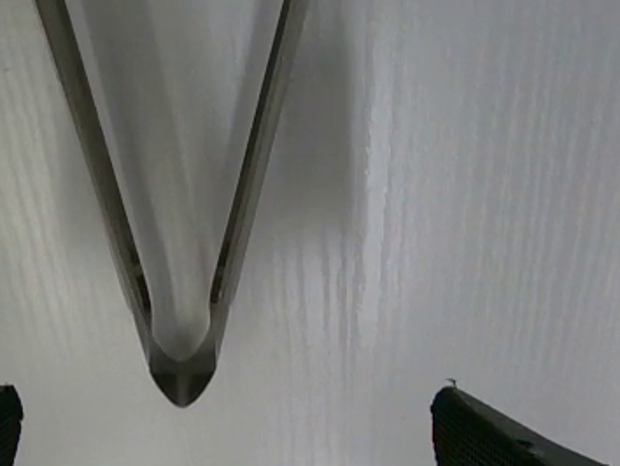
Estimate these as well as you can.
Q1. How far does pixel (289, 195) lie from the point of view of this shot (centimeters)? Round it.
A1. 20 cm.

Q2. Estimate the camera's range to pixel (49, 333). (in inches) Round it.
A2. 8 in.

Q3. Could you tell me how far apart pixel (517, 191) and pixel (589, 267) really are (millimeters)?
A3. 36 mm.

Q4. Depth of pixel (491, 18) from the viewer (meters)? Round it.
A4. 0.19 m.

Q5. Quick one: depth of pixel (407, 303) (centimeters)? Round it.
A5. 21 cm.

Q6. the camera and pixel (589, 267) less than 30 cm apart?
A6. Yes.

